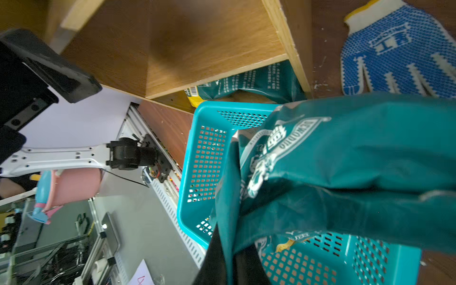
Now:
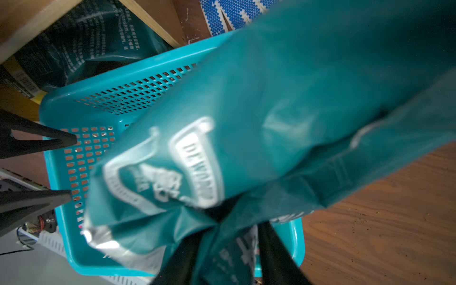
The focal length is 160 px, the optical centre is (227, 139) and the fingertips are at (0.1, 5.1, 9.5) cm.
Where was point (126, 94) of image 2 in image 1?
[249, 117]
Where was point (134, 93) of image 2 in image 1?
[253, 119]
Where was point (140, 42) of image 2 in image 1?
[281, 84]
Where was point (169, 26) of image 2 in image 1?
[308, 73]
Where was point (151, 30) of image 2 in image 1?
[295, 77]
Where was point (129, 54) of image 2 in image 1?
[269, 92]
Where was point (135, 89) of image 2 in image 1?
[256, 117]
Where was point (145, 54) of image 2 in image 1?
[281, 95]
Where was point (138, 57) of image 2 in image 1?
[275, 96]
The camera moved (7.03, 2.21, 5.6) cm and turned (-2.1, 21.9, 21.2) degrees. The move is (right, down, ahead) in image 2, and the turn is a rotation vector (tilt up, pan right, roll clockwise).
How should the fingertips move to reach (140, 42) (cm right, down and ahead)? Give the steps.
Same point in image 1: (281, 84)
Lens distortion: small
Without the rotation = (281, 84) rotated by (2.1, -21.9, -21.2) degrees = (196, 75)
Disparity in x = 196 - 140 = 56 px
Pixels from centre = 196 - 227 = -31 px
Depth = (focal length * move right - pixels from centre * move ahead) / disparity = (160 * 7.03 - (-31) * 5.6) / 56 = (1124.8 - (-173.6)) / 56 = 1298.4 / 56 = 23.2 cm
Right of the camera: about -12.7 cm
Down from the camera: about -13.2 cm
From the fingertips = (right, down, depth) - fingertips = (-12.7, -13.2, 23.2) - (0.1, 5.1, 9.5) = (-12.8, -18.3, 13.7) cm
If I closed now, would that point be between the fingertips? no
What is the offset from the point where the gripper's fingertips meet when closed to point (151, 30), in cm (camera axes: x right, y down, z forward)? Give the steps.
Same point in image 1: (295, 77)
Lens distortion: small
Without the rotation = (295, 77) rotated by (2.1, -21.9, -21.2) degrees = (206, 65)
Disparity in x = 206 - 151 = 55 px
Pixels from centre = 206 - 227 = -21 px
Depth = (focal length * move right - pixels from centre * move ahead) / disparity = (160 * 7.03 - (-21) * 5.6) / 55 = (1124.8 - (-117.6)) / 55 = 1242.4 / 55 = 22.6 cm
Right of the camera: about -10.8 cm
Down from the camera: about -14.5 cm
From the fingertips = (right, down, depth) - fingertips = (-10.8, -14.5, 22.6) - (0.1, 5.1, 9.5) = (-10.9, -19.6, 13.1) cm
If I closed now, would that point be between the fingertips? no
